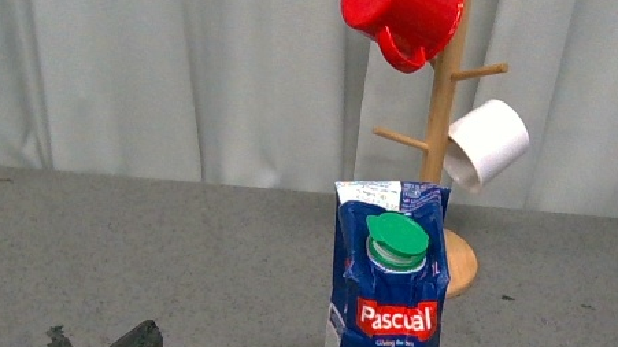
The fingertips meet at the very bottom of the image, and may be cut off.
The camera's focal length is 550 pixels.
Q: how far is the red mug in front of gripper along the direction its pointing
Use mm.
A: Approximately 346 mm
Q: How far forward along the gripper's pointing direction does the cup seen at (491,136) sit relative to the gripper's fingertips in mm?
A: Approximately 412 mm
Q: need to line the fingers up with the red mug, which way, left or right?
A: Right
Q: Lateral offset, tool tip to the cup seen at (491,136) in mm?
A: Right by 135 mm
Q: What's the end-effector-frame vertical offset between the gripper's line and the red mug in mm?
A: Up by 21 mm
